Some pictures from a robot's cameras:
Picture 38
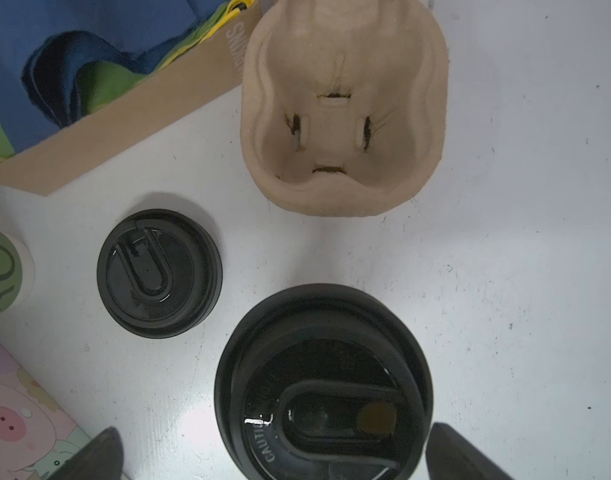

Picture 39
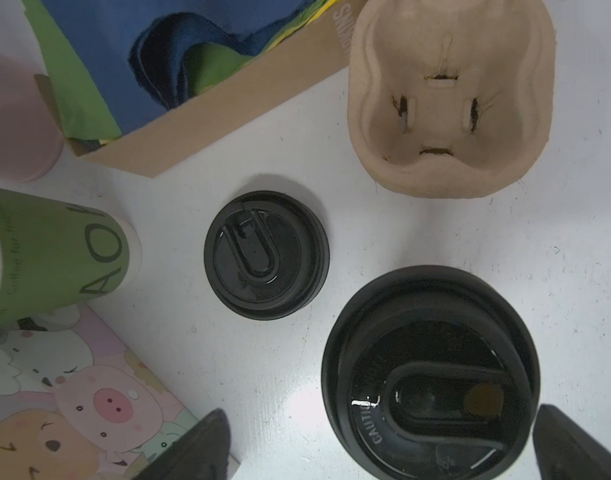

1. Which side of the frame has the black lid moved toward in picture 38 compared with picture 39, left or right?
left
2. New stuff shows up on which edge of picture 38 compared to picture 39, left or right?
right
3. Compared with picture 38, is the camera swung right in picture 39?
no
